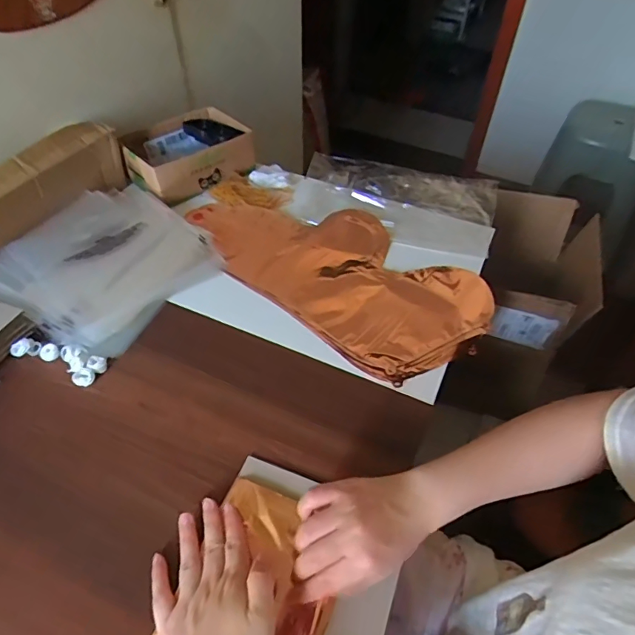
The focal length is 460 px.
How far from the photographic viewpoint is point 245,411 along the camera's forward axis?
493 millimetres

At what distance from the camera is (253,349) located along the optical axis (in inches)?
21.39

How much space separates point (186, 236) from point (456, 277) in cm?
38.1

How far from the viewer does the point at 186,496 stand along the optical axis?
0.430 meters

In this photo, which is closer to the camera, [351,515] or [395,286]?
[351,515]

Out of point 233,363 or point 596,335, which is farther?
point 596,335

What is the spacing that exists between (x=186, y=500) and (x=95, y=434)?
12.6cm

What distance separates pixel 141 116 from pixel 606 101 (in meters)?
2.302

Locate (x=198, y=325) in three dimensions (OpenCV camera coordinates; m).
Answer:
(-0.147, 0.010, 0.569)

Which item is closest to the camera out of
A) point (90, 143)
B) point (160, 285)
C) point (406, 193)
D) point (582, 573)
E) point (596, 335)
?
point (582, 573)

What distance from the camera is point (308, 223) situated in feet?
2.283

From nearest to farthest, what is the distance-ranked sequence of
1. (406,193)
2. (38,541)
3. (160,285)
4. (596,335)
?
(38,541)
(160,285)
(406,193)
(596,335)

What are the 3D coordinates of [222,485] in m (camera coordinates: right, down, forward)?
(-0.091, 0.160, 0.439)

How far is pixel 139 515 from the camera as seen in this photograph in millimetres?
419

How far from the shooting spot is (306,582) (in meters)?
0.359

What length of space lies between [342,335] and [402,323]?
0.078 metres

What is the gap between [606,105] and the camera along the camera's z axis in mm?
2208

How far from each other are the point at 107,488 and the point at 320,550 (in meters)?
0.218

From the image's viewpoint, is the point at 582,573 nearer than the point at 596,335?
Yes

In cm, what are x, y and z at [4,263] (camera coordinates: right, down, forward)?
(-40.0, -6.9, 58.8)

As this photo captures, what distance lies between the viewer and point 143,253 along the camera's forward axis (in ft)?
2.033

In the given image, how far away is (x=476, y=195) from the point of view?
29.57 inches

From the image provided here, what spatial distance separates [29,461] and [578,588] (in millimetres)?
474
